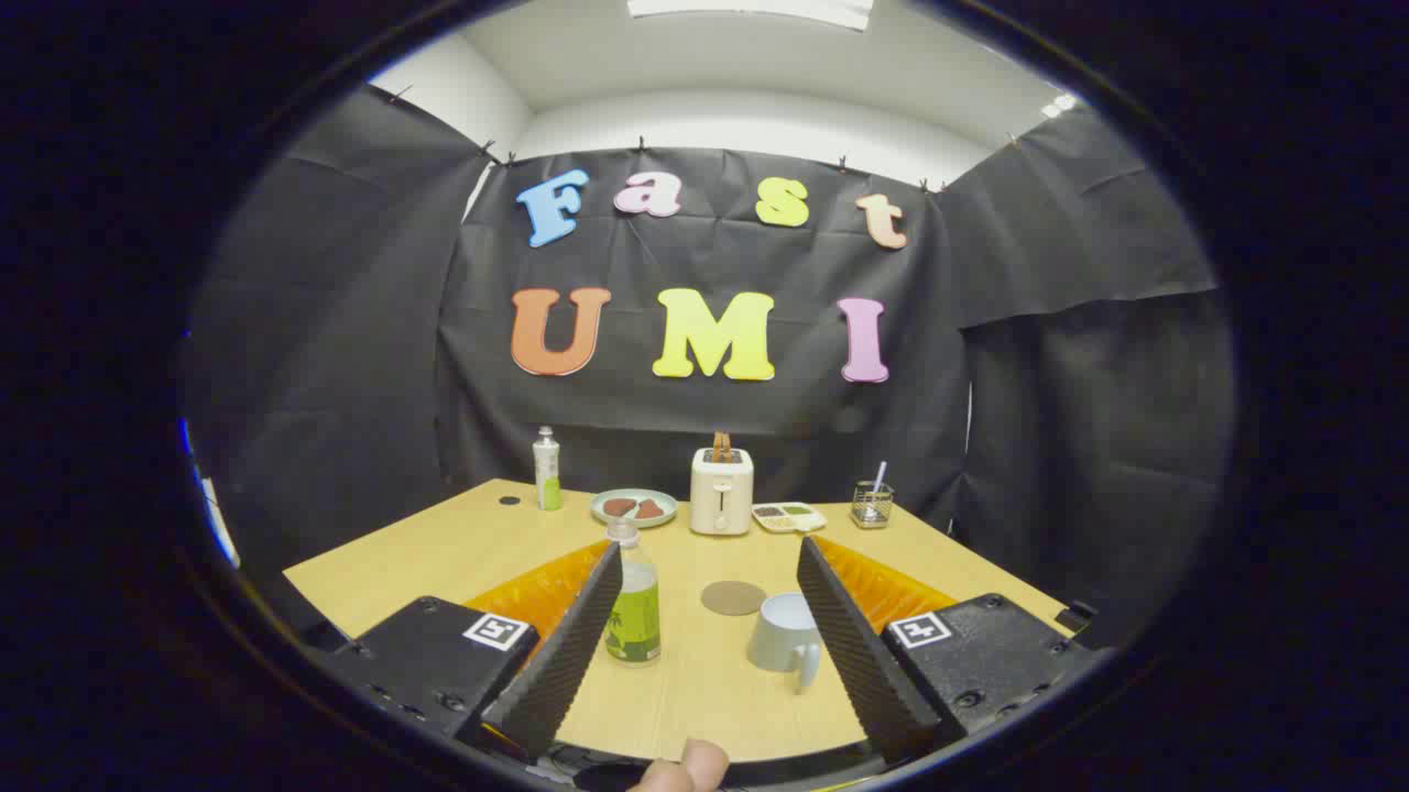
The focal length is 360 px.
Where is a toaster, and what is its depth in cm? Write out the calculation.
Location: (720, 491)
Edges: (691, 490), (751, 492)
Apparent size = √((751 − 691)² + (492 − 490)²) = 60 px
Real size ≈ 11.6 cm
Depth = focal length × real size / apparent size = 360 × 11.6 / 60 = 69.6 cm
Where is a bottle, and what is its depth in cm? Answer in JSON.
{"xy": [633, 600], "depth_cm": 24.3}
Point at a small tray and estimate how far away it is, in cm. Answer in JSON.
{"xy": [789, 515], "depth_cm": 75.3}
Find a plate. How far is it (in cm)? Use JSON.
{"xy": [636, 494], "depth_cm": 85.5}
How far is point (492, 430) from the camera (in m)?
0.882
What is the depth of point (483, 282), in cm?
89.1
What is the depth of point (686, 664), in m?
0.274
